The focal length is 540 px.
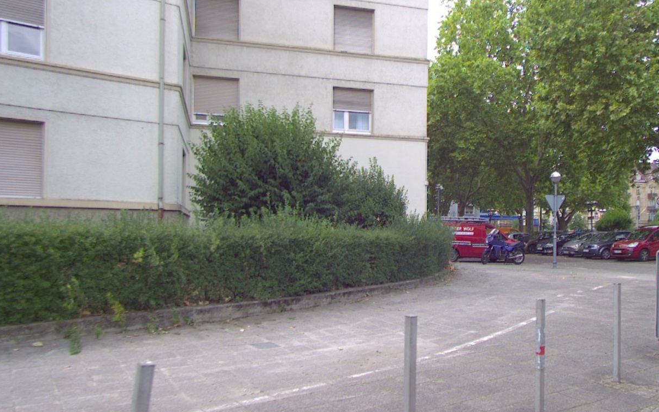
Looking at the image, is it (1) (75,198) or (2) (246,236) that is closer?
(2) (246,236)

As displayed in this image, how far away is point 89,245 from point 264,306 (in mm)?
2721

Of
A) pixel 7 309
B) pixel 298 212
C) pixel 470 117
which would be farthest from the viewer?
pixel 470 117

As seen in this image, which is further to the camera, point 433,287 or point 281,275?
point 433,287

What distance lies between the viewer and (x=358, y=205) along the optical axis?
14.7 meters

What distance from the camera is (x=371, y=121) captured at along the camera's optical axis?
21164 millimetres

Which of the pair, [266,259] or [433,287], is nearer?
[266,259]

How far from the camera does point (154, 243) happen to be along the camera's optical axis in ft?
24.1

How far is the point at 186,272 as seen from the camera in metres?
7.52

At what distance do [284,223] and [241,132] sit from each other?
3.34 meters

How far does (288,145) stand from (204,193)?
2479 mm

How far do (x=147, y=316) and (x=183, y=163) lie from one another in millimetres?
9509

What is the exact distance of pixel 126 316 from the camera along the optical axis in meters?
6.97

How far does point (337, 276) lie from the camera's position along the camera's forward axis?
10.3m

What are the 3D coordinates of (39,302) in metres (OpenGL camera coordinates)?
(-3.33, -1.08, -6.47)

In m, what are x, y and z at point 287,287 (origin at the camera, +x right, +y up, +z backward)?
(-0.69, -1.29, -8.99)

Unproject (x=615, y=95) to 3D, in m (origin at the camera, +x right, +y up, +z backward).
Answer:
(12.65, 4.71, -23.32)

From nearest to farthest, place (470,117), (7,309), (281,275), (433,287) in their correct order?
(7,309)
(281,275)
(433,287)
(470,117)

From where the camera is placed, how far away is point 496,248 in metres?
22.9

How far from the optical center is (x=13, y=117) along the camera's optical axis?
12718mm

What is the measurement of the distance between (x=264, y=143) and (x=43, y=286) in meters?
5.22

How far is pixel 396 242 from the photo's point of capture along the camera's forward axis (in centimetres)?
1139

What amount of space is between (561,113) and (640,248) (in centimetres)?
779
